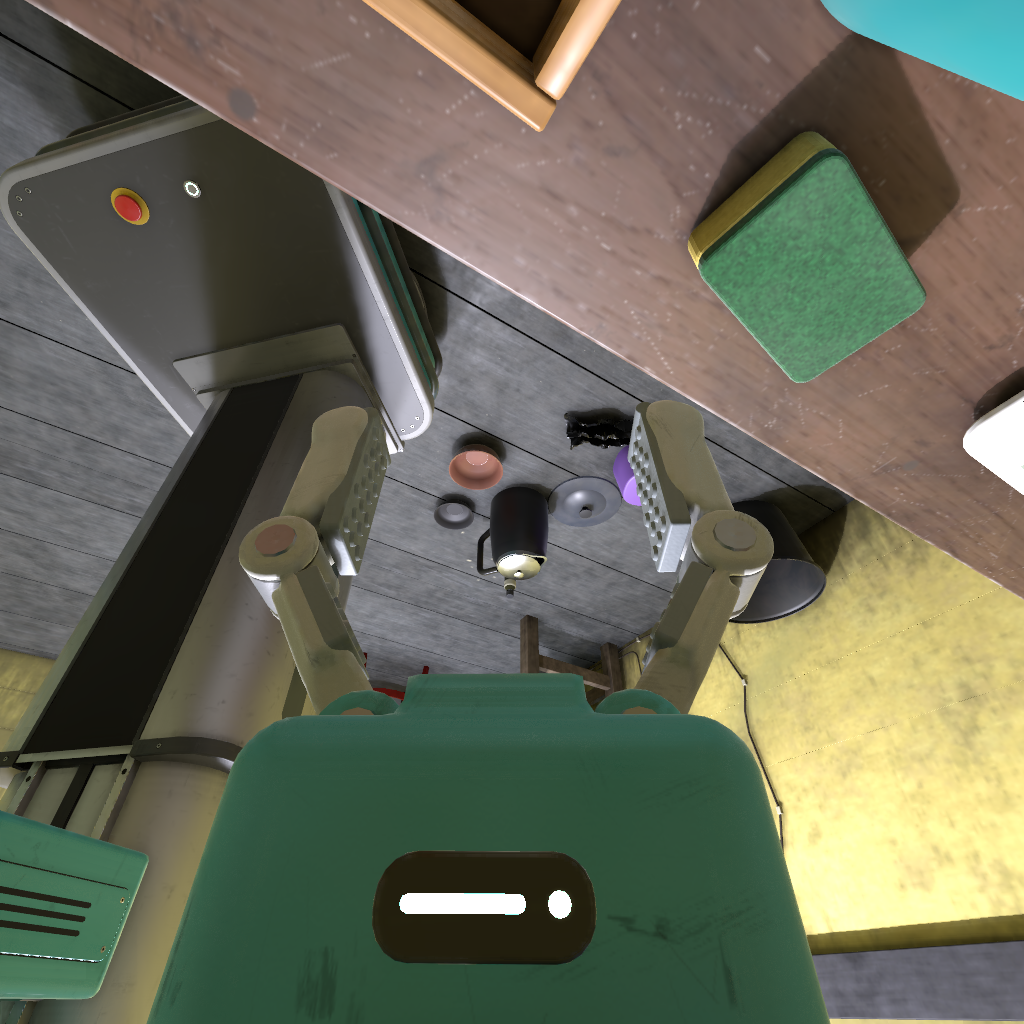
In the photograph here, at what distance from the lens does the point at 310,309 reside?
88.1cm

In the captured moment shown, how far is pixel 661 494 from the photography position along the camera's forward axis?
3.94 inches

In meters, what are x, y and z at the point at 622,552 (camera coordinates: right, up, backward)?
(0.353, -0.129, -1.777)

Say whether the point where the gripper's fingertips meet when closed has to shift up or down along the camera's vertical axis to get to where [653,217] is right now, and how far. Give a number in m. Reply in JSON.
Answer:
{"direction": "up", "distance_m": 0.124}

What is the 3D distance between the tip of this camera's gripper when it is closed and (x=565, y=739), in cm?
7.2

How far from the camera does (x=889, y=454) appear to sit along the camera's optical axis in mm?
368

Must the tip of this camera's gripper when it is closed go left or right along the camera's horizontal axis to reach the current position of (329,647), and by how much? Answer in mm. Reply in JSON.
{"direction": "left", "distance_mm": 26}

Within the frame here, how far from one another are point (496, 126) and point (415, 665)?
2320mm

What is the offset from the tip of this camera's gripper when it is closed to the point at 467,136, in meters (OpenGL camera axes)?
(-0.018, 0.146, -0.117)

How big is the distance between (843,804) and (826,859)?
0.436 feet

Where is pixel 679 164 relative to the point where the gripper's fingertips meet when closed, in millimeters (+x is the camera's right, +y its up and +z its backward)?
(74, 139, -124)

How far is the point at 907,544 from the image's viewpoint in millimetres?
1414

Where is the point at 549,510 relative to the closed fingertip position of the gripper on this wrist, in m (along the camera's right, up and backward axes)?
(0.110, -0.009, -1.504)

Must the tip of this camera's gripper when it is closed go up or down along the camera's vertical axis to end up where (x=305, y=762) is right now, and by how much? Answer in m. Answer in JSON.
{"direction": "down", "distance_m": 0.039}

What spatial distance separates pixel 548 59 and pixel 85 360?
4.850 feet

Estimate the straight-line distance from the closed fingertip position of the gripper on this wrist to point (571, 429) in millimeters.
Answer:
1307

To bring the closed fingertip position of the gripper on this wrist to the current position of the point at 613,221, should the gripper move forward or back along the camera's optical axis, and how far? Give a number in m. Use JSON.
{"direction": "forward", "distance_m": 0.142}

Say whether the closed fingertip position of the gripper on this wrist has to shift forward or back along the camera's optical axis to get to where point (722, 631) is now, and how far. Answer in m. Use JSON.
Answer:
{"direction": "back", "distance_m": 0.035}

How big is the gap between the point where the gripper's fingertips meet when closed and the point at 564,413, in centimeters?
127.6

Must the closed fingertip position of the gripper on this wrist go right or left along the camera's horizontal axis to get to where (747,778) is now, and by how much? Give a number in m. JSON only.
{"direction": "right", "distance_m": 0.024}
